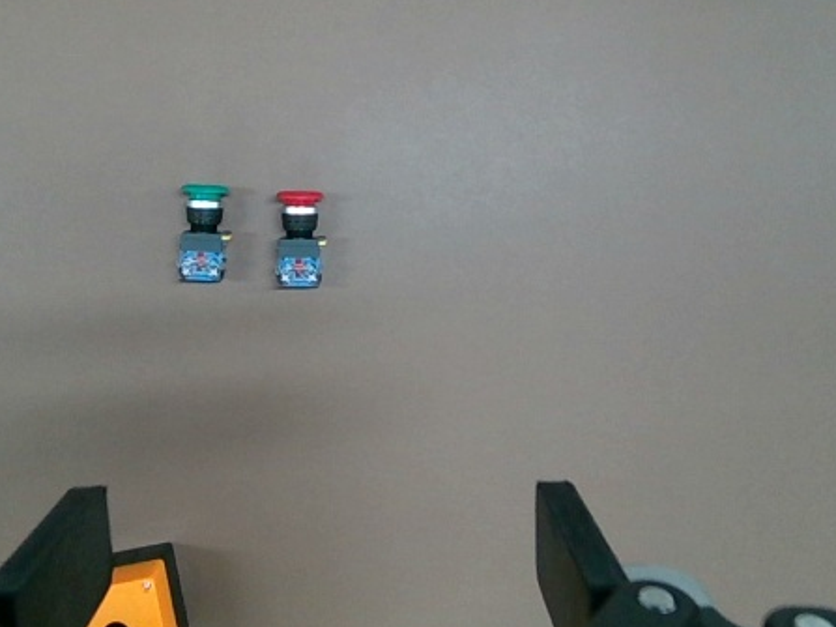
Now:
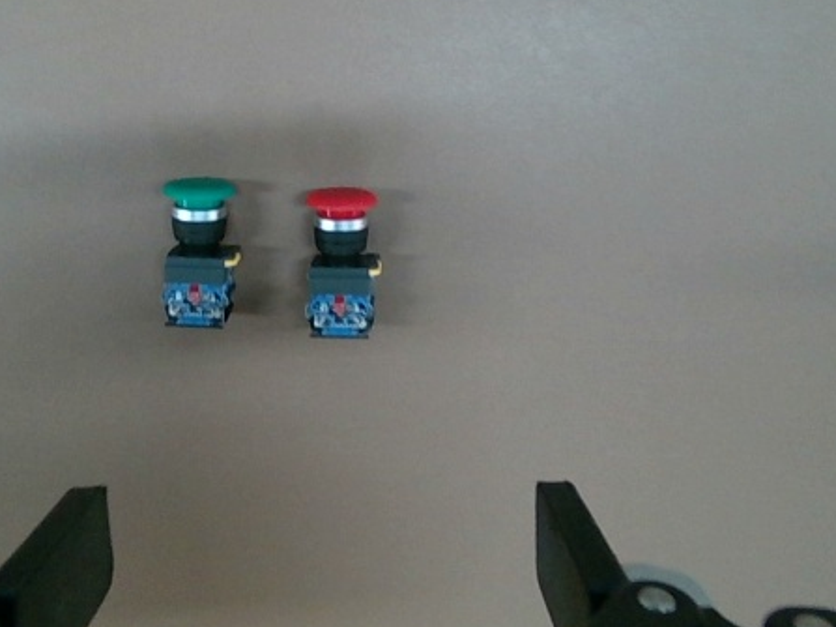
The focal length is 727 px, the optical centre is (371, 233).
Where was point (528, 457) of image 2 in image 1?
[430, 383]
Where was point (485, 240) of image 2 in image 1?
[396, 227]
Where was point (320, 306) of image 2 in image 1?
[286, 266]
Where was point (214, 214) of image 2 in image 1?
[215, 203]
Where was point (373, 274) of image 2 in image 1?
[321, 244]
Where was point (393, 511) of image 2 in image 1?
[335, 427]
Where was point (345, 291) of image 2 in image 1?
[302, 255]
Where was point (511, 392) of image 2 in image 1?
[417, 334]
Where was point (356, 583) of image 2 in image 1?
[308, 485]
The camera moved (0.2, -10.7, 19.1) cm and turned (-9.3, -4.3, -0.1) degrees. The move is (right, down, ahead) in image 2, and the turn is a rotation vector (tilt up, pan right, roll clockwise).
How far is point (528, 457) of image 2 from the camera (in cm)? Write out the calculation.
Match in image 1: (430, 383)
Lens distortion: small
Without the rotation = (430, 383) rotated by (9.3, 4.3, 0.1) degrees = (484, 264)
Shift in y = 264 - 457 = -193 px
Pixels from centre = 264 - 233 = 31 px
Depth = (focal length · move down - pixels from centre · move ahead) / shift = (727 · (-10.7) - 31 · 19.1) / (-193) = (-7778.9 - 592.1) / (-193) = -8371 / (-193) = 43.4 cm
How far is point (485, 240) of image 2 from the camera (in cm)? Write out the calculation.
Match in image 1: (396, 227)
Lens distortion: small
Without the rotation = (396, 227) rotated by (9.3, 4.3, 0.1) degrees = (452, 107)
Shift in y = 107 - 240 = -133 px
Pixels from centre = 107 - 233 = -126 px
Depth = (focal length · move down - pixels from centre · move ahead) / shift = (727 · (-10.7) - (-126) · 19.1) / (-133) = (-7778.9 - (-2406.6)) / (-133) = -5372.3 / (-133) = 40.4 cm
